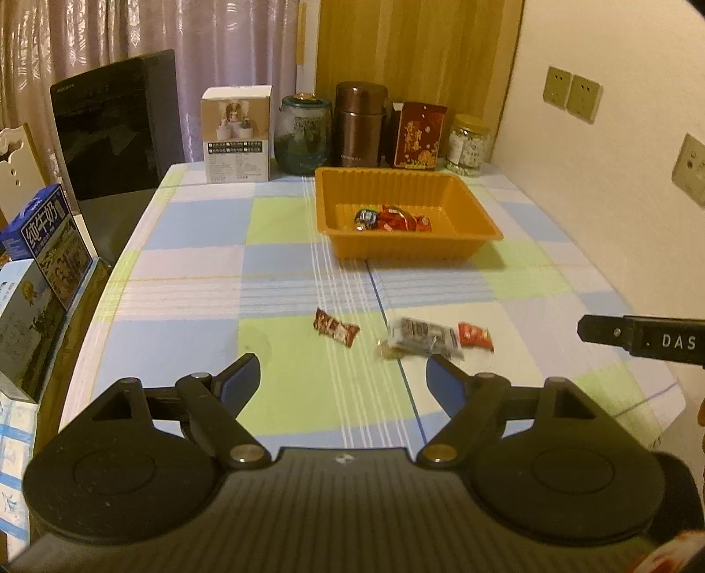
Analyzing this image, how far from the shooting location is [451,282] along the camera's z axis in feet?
1.490

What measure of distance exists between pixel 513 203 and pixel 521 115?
250 millimetres

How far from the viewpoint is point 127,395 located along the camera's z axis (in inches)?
3.02

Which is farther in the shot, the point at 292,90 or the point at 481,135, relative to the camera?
the point at 292,90

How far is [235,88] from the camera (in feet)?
1.779

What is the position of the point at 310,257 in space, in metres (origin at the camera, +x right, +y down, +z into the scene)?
(-0.049, -0.031, 0.476)

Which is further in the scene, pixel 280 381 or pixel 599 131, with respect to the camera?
pixel 599 131

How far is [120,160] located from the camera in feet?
2.280

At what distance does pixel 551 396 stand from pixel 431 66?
2.574ft

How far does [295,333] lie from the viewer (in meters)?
0.371

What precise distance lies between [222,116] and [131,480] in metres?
0.619

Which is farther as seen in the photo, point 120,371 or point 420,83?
point 420,83

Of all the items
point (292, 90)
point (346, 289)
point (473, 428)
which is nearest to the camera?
point (473, 428)

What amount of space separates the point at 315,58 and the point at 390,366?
63.8 cm

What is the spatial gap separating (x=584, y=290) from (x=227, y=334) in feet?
1.844

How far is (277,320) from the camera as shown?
382 millimetres

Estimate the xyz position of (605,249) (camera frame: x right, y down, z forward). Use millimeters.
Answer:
(506, -57, 489)

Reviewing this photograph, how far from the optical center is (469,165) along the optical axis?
720 mm

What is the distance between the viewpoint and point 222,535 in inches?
1.46

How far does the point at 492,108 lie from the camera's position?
2.382ft

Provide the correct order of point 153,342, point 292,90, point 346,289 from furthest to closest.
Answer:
point 292,90 → point 346,289 → point 153,342

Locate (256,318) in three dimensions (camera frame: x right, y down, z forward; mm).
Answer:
(-105, 47, 380)

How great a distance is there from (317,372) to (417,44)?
706 mm
